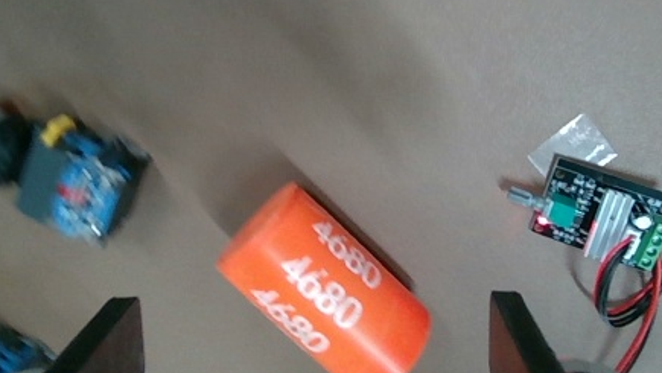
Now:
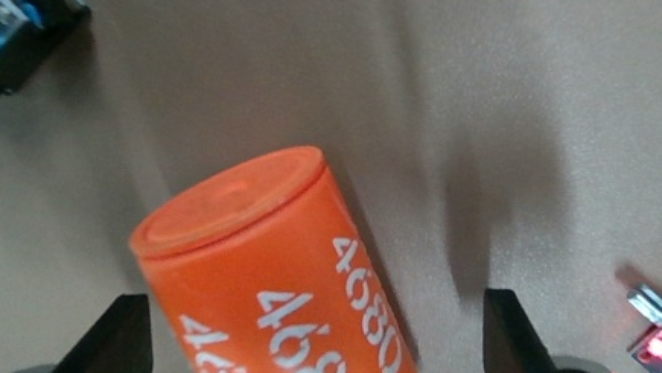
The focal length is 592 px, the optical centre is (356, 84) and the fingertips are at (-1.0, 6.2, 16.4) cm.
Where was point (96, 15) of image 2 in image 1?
[155, 158]
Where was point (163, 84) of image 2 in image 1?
[204, 180]
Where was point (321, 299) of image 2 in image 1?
[316, 258]
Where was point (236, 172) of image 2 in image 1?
[258, 212]
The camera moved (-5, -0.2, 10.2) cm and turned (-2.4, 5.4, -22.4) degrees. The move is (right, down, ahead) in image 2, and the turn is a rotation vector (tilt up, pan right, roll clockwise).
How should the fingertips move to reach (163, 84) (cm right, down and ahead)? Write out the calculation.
Match in image 1: (204, 180)
Lens distortion: small
Without the rotation = (204, 180) rotated by (2.4, -5.4, 22.4) degrees = (124, 80)
Shift in x = 124 - 163 = -39 px
Pixels from centre = 124 - 356 = -232 px
Depth = (focal length * move right - pixels from centre * move ahead) / shift = (592 * (-5) - (-232) * 10.2) / (-39) = (-2960 - (-2366.4)) / (-39) = -593.6 / (-39) = 15.2 cm
Right of the camera = (x - centre x) * depth / focal length = (163 - 356) * 15.2 / 592 = -5.0 cm
Down from the camera = (y - centre y) * depth / focal length = (84 - 84) * 15.2 / 592 = 0.0 cm
From the fingertips = (right, down, depth) - fingertips = (-5.0, 0.0, 15.2) - (-1.0, 6.2, 16.4) = (-4.0, -6.2, -1.2) cm
Would closing now pinch that exact spot? no
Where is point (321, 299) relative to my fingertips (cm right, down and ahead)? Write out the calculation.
Match in image 1: (316, 258)
Lens distortion: small
Without the rotation = (316, 258) rotated by (2.4, -5.4, 22.4) degrees = (202, 195)
Shift in x = 202 - 321 = -119 px
Pixels from centre = 202 - 356 = -154 px
Depth = (focal length * move right - pixels from centre * move ahead) / shift = (592 * (-5) - (-154) * 10.2) / (-119) = (-2960 - (-1570.8)) / (-119) = -1389.2 / (-119) = 11.7 cm
Right of the camera = (x - centre x) * depth / focal length = (321 - 356) * 11.7 / 592 = -0.7 cm
Down from the camera = (y - centre y) * depth / focal length = (299 - 84) * 11.7 / 592 = 4.2 cm
From the fingertips = (right, down, depth) - fingertips = (-0.7, 4.2, 11.7) - (-1.0, 6.2, 16.4) = (0.3, -2.0, -4.7) cm
Would closing now pinch that exact spot? no
